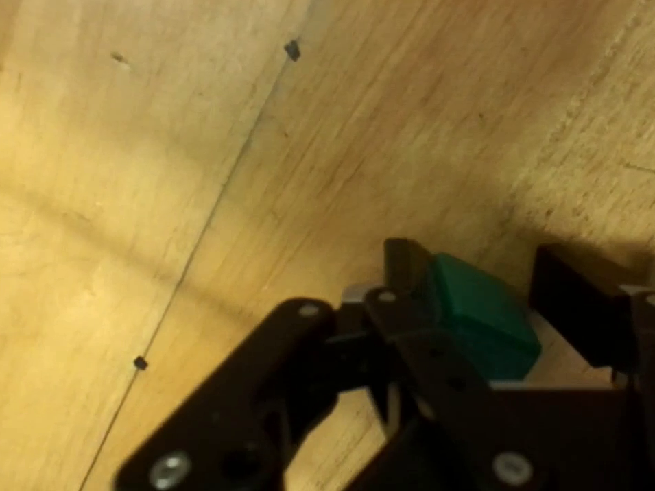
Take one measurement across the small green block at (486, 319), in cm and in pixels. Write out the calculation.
Real size: about 4.5 cm
Edges: (435, 254), (528, 372)
Apparent size = sqrt((528 - 435)^2 + (372 - 254)^2) = 150 px
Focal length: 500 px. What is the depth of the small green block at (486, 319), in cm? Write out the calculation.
Distance from the camera = focal length * real size / apparent size = 500 * 4.5 / 150 = 15.0 cm
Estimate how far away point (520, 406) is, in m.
0.090
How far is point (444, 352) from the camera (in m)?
0.096
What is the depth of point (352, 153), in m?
0.166
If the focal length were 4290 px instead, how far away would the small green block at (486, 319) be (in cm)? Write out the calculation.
Distance from the camera = focal length * real size / apparent size = 4290 * 4.5 / 150 = 128.7 cm
